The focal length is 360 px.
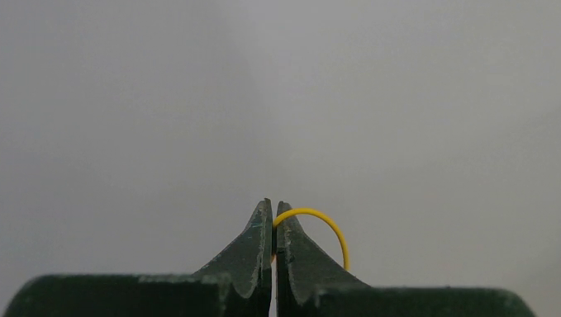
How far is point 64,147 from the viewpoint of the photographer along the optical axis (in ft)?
0.878

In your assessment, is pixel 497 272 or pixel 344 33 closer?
pixel 344 33

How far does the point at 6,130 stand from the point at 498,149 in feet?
1.358

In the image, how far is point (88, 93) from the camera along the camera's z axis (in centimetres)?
25.5

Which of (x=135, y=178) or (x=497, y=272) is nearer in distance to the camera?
(x=135, y=178)

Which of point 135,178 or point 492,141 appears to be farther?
point 492,141

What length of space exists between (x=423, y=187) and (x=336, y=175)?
9.1 centimetres

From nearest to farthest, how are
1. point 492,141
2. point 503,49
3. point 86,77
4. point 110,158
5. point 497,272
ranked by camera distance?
point 86,77 < point 110,158 < point 503,49 < point 492,141 < point 497,272

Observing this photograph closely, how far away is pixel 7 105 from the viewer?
0.249 meters

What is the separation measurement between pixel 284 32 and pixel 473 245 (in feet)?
0.997

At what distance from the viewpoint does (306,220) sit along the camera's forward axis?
333 millimetres

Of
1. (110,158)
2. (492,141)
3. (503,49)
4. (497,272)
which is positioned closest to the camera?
(110,158)

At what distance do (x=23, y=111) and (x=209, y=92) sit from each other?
13.2cm

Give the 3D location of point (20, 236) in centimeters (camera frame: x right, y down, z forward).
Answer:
(-21.7, 6.5, 29.1)

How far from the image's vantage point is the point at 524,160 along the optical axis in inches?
13.73

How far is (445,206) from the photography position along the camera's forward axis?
0.356 m

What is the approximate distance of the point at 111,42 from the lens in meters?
0.245

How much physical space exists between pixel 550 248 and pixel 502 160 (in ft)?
0.508

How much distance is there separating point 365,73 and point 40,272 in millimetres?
326

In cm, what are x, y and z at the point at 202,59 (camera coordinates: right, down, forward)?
(-5.7, -7.1, 26.0)

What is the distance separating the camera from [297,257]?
0.289 ft

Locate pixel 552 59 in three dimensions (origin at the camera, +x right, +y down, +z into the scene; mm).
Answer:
(235, -86, 309)

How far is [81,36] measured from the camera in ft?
0.787
